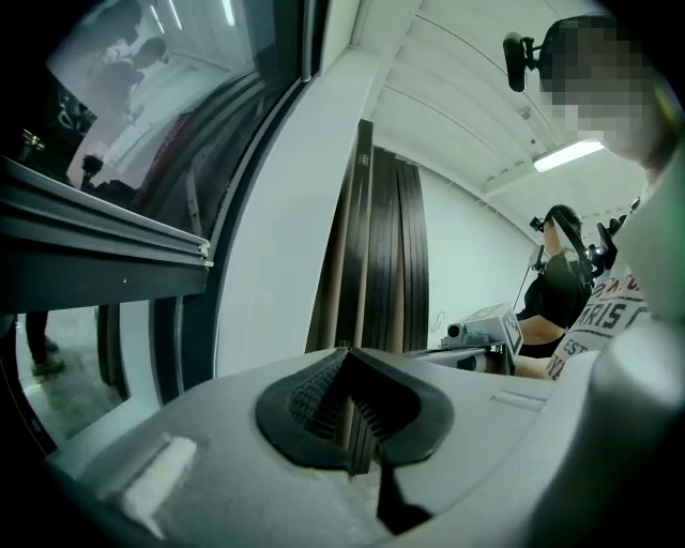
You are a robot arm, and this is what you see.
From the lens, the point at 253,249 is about 39.3cm away.
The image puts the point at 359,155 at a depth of 51.6cm.
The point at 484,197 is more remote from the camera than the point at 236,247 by 140.9cm.
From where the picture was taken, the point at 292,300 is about 41.0cm away.
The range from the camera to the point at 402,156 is 163.5cm.
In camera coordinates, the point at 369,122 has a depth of 53.8cm.
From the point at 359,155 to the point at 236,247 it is 51.7cm.
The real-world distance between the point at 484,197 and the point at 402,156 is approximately 138.6cm.
